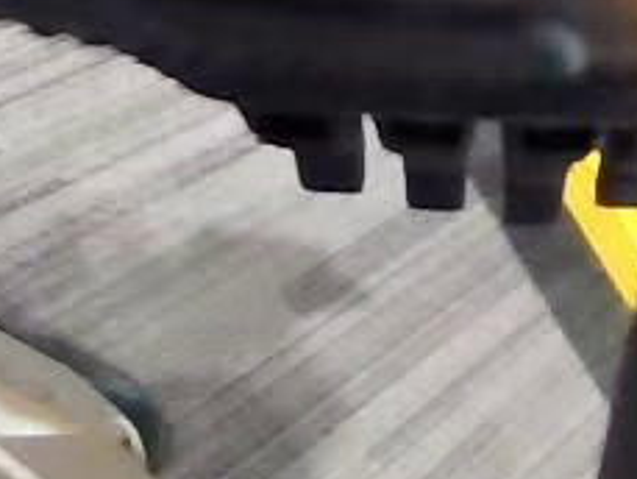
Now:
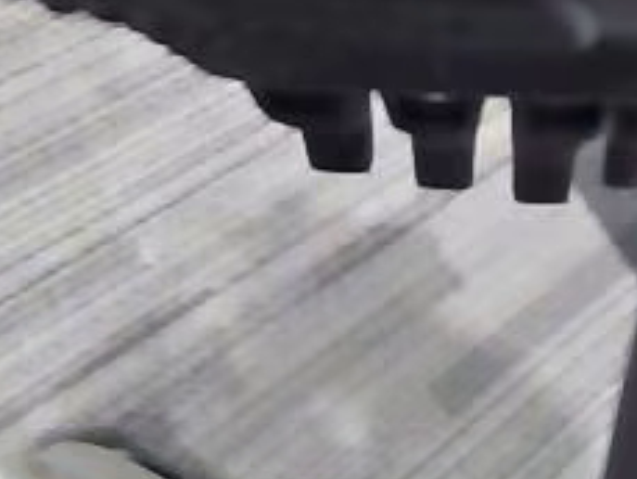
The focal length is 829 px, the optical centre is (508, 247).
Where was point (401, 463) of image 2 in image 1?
[248, 357]
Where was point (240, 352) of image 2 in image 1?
[92, 241]
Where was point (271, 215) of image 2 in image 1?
[130, 115]
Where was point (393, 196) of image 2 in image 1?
hidden
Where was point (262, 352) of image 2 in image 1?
[115, 243]
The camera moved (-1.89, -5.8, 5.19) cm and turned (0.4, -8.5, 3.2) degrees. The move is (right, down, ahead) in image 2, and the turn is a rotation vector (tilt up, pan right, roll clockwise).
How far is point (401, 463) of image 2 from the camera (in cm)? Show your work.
Same point in image 1: (248, 357)
Lens distortion: small
With the camera's turn undone = (248, 357) rotated by (-0.4, 8.5, -3.2) degrees = (384, 370)
Parallax in y = 370 - 463 = -93 px
Pixels from centre = 370 - 247 = 123 px
Depth = (focal length * move down - pixels from centre * move ahead) / parallax = (829 * (-5.8) - 123 * 5.19) / (-93) = (-4808.2 - 638.37) / (-93) = -5446.57 / (-93) = 58.6 cm
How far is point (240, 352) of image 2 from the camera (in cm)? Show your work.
Same point in image 1: (92, 241)
Lens distortion: small
With the camera's turn undone = (92, 241) rotated by (-0.4, 8.5, -3.2) degrees = (237, 266)
Parallax in y = 266 - 352 = -86 px
Pixels from centre = 266 - 247 = 19 px
Depth = (focal length * move down - pixels from centre * move ahead) / parallax = (829 * (-5.8) - 19 * 5.19) / (-86) = (-4808.2 - 98.61) / (-86) = -4906.81 / (-86) = 57.1 cm
